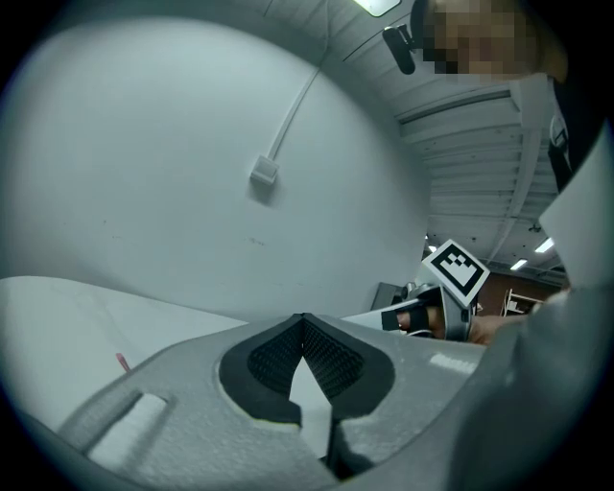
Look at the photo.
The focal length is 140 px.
depth reading for the spot at pixel column 409, row 292: 6 inches
depth reading for the spot at pixel column 217, row 132: 16 inches
depth reading for the spot at pixel column 173, row 292: 16 inches
depth reading for the spot at pixel column 366, row 285: 37 inches
depth reading for the spot at pixel column 188, row 212: 16 inches
